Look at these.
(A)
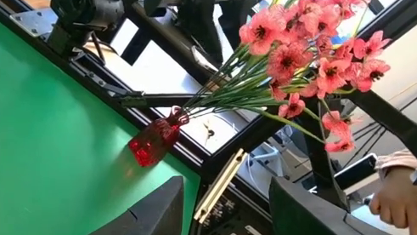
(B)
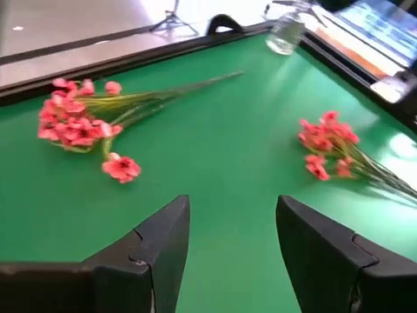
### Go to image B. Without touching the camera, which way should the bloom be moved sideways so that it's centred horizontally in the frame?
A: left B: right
B

